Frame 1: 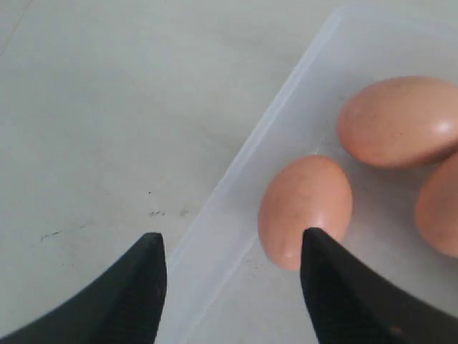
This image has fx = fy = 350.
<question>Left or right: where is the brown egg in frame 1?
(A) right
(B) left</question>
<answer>A</answer>
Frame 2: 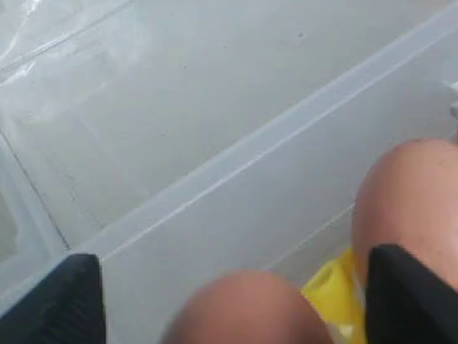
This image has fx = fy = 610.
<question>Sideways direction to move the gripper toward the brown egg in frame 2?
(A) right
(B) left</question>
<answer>A</answer>
